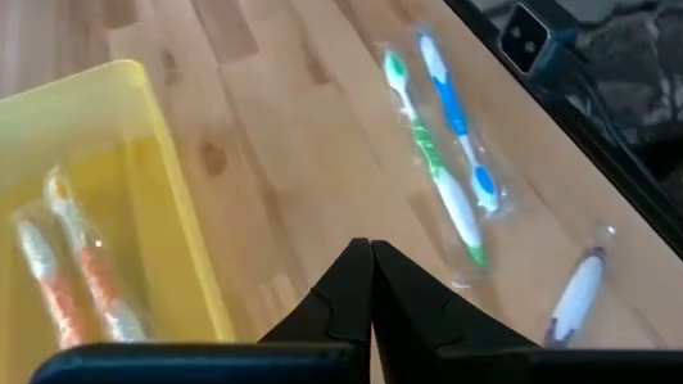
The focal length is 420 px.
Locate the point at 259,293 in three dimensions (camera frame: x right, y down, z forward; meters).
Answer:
(-0.051, 0.063, 0.258)

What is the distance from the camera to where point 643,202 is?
278 millimetres

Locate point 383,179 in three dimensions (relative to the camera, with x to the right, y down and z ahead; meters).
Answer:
(0.029, -0.009, 0.297)

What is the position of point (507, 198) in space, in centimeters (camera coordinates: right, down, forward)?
(11.2, 0.4, 28.3)

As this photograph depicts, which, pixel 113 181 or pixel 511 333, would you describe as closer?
pixel 511 333

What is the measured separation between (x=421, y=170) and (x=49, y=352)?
0.869 ft

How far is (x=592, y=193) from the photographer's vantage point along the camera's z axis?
283 mm

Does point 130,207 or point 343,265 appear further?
point 130,207

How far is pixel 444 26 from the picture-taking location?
38.0cm

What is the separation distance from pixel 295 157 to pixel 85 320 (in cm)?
17.2

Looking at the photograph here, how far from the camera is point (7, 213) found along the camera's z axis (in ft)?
0.97

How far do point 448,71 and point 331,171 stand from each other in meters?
0.13

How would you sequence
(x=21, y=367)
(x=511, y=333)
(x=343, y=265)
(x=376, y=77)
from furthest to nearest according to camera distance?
(x=376, y=77)
(x=21, y=367)
(x=343, y=265)
(x=511, y=333)

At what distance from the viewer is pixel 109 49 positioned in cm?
39.2

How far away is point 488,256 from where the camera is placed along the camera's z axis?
0.861 ft

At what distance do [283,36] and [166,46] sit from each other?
112 mm

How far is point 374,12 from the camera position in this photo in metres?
0.40

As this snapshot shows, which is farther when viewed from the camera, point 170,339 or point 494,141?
point 494,141

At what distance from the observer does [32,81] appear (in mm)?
374

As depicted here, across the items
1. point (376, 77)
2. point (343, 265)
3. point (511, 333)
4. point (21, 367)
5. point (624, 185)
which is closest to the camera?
point (511, 333)

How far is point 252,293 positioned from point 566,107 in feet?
0.88

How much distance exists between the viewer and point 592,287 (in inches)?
9.70

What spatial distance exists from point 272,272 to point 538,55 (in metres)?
0.24
